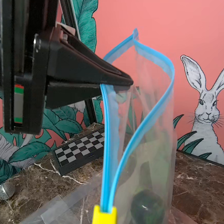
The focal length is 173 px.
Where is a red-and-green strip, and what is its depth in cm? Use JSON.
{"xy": [18, 103], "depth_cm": 11.7}
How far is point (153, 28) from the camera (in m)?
0.521
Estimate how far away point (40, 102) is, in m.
0.118
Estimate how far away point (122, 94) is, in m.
0.143
